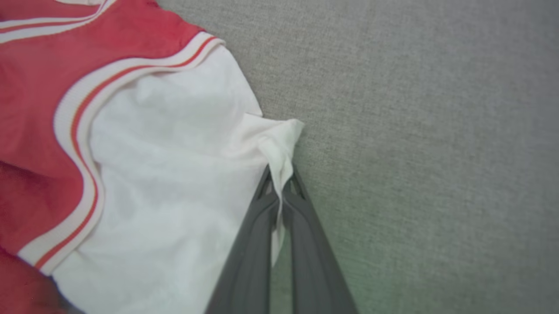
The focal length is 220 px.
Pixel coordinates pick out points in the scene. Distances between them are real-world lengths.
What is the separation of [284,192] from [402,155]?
0.242 ft

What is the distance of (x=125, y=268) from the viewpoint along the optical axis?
3.66 inches

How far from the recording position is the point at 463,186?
0.361 feet

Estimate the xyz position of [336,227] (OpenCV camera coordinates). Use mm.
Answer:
(29, 36, 106)

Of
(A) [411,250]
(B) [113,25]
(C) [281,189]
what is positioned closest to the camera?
(C) [281,189]

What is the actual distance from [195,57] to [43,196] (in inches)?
4.12

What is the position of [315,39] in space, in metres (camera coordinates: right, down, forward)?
(0.023, -0.071, 0.131)

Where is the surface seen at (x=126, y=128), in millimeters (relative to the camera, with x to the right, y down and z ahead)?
(-73, -13, 102)

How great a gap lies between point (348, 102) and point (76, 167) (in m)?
0.14

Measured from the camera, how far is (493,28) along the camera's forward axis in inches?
5.34

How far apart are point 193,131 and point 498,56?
0.635 feet

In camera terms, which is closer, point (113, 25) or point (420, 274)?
point (420, 274)

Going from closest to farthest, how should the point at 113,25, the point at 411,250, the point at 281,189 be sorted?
the point at 281,189 → the point at 411,250 → the point at 113,25

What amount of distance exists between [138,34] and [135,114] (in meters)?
0.06

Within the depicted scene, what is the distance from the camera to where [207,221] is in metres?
0.10

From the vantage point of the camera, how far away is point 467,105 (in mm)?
121

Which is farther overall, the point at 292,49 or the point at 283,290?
the point at 292,49

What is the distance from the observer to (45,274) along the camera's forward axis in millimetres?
89

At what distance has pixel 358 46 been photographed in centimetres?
13.0

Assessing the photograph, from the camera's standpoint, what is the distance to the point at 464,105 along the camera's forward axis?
121 millimetres

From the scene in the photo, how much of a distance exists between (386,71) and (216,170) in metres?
0.11

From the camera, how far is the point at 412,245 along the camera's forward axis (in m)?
0.10
